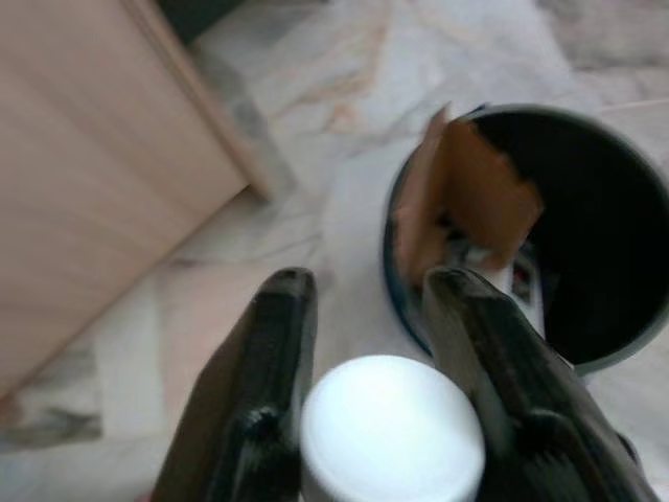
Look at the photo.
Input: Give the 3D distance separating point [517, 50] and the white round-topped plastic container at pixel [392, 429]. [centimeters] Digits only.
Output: 94.1
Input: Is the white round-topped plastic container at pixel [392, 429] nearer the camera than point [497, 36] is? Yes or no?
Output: Yes.
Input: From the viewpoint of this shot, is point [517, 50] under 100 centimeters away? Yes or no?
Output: Yes.
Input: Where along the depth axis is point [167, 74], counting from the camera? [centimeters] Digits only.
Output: 42.5
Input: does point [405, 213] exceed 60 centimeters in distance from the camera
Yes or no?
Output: No.
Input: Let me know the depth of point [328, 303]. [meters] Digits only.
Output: 0.719
